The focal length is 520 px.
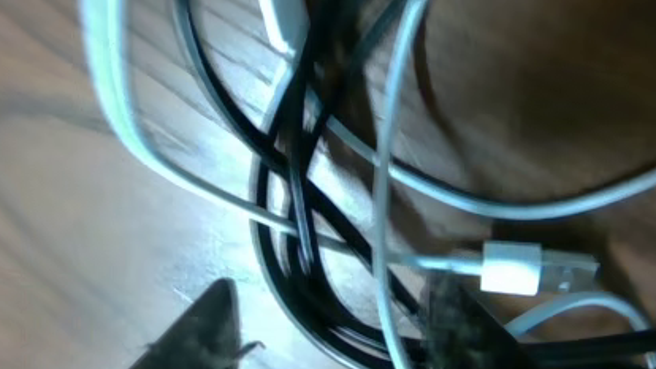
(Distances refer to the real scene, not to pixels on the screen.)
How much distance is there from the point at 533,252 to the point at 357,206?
0.152 ft

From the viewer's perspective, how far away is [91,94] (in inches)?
6.07

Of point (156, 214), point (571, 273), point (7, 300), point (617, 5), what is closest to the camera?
point (617, 5)

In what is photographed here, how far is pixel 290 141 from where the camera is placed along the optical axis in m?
0.133

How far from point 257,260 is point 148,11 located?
7.9 centimetres

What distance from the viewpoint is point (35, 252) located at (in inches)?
7.42

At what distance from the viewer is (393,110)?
0.423ft

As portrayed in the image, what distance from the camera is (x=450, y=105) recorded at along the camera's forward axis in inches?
4.91

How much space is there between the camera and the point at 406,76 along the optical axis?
12.5 cm

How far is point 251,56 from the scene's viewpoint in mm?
134

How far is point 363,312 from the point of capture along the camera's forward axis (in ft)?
0.512

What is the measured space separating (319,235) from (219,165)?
0.116 ft

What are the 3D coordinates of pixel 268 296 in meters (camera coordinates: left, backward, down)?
(0.019, -0.164, 0.035)

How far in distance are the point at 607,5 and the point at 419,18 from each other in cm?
4.0

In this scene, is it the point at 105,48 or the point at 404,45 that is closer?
the point at 404,45

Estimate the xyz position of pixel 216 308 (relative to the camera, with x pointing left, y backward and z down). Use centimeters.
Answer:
(1.8, -8.2, 1.9)

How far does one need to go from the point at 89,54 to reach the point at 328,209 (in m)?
0.085

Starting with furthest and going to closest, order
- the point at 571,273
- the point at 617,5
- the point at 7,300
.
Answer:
the point at 7,300, the point at 571,273, the point at 617,5

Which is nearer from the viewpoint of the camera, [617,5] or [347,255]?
[617,5]

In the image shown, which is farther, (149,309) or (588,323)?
(149,309)

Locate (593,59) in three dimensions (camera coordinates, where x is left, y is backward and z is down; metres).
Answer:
(-0.058, -0.112, -0.028)

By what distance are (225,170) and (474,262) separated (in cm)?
7.4

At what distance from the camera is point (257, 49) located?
13.3 centimetres
